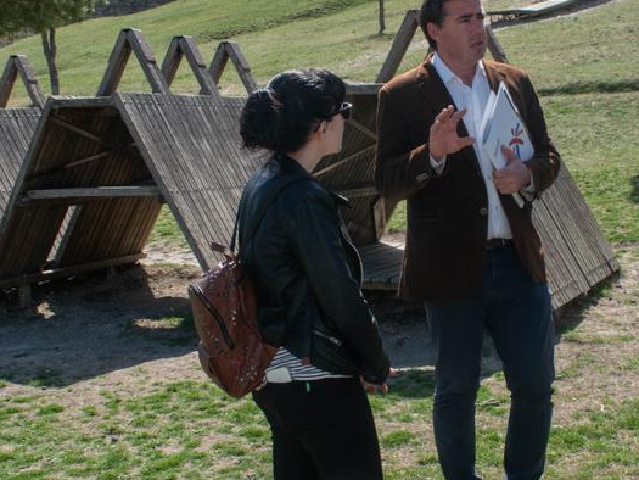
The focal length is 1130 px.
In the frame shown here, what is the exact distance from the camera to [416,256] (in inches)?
159

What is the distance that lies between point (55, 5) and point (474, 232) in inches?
786

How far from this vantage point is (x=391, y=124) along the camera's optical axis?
13.7 ft

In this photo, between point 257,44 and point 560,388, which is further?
point 257,44

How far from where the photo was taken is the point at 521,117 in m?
4.29

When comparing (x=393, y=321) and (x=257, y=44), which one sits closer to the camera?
(x=393, y=321)

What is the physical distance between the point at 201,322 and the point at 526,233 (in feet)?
4.96

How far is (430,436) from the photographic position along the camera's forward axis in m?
5.56

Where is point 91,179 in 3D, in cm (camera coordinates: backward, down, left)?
(-932, -49, 184)

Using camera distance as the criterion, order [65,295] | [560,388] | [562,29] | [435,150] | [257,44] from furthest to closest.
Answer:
[257,44], [562,29], [65,295], [560,388], [435,150]

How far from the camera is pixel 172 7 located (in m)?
50.4

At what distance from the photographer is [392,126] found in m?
4.17

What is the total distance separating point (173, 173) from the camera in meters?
8.08

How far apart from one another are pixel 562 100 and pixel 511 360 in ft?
44.3

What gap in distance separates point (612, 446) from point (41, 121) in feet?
16.3

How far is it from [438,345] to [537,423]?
0.47 meters

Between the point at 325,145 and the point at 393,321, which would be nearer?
the point at 325,145

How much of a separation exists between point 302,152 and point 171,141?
5308 mm

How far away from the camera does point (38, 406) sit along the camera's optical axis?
269 inches

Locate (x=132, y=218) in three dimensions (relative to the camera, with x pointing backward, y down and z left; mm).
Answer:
(-10166, -188, 1654)

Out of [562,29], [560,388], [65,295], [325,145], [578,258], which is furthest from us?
[562,29]

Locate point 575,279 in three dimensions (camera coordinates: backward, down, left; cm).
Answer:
(-758, 27, -174)

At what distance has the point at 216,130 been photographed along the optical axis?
344 inches
